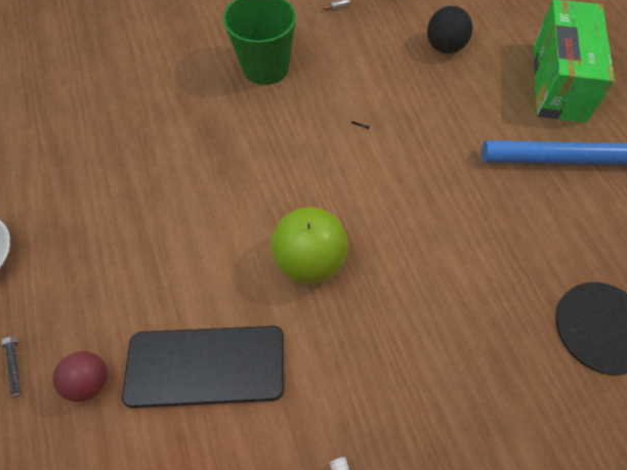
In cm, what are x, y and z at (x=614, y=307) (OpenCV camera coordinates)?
(29.8, 7.2, 50.6)

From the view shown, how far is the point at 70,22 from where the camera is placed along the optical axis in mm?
713

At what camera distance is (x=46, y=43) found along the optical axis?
694mm

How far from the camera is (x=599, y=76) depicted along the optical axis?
1.849 feet

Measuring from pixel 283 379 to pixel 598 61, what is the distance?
1.592ft

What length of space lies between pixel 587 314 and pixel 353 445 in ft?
0.856

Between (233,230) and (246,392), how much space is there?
0.561 ft

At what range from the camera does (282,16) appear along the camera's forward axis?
2.072ft

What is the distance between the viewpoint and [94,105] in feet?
2.109

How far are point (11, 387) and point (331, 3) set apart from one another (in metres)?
0.583

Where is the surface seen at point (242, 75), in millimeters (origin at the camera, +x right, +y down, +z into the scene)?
(-89, -201, 664)

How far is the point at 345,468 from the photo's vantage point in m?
0.436

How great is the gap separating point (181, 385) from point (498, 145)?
41.2cm

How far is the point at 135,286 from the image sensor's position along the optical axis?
0.531 meters

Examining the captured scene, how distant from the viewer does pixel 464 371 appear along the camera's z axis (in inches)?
19.06

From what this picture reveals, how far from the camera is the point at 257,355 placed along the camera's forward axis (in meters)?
0.487

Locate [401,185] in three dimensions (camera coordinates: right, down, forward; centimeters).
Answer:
(9.8, -5.5, 58.3)
